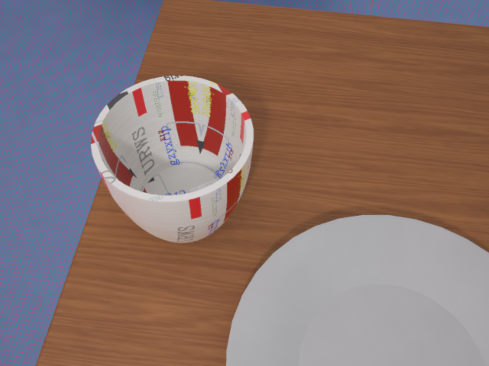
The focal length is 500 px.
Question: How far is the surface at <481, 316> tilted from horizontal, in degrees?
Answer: 23

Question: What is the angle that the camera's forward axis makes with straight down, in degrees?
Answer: 33

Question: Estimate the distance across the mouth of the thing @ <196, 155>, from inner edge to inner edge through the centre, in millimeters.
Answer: 85

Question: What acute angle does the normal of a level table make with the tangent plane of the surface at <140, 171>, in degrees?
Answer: 18

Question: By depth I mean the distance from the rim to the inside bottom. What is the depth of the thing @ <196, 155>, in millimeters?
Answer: 72

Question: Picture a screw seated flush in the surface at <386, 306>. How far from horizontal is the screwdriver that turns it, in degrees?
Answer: 90

